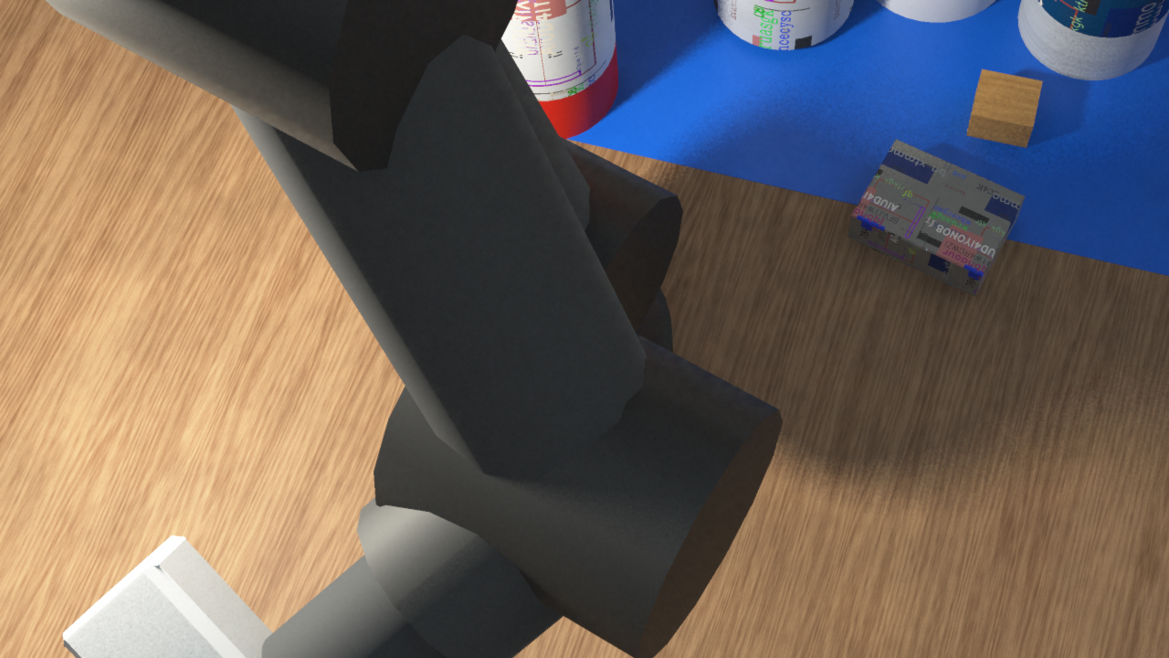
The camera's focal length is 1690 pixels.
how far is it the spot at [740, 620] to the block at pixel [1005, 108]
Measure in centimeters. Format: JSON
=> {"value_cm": 30.7}
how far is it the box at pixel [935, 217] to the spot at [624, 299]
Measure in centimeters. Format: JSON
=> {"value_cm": 21.0}
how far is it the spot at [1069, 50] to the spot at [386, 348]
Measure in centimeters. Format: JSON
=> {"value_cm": 52.4}
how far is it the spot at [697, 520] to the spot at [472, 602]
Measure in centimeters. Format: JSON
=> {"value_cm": 8.3}
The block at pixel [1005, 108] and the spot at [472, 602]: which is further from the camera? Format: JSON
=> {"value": "block at pixel [1005, 108]"}
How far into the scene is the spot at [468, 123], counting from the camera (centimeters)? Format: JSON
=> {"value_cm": 47.0}
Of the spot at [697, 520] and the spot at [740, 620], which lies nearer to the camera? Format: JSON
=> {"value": "spot at [697, 520]"}
